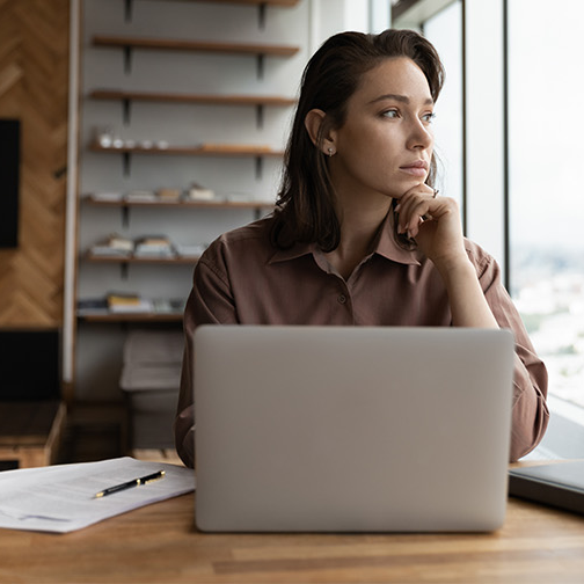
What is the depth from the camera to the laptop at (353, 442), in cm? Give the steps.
Edge pixels: (192, 428), (512, 428)
Actual size across the view ≈ 29.6 cm
Size in pixels = 512 - 192 = 320 px
Focal length ≈ 1030 px
Depth = focal length · actual size / size in pixels = 1030 · 29.6 / 320 = 95.3 cm
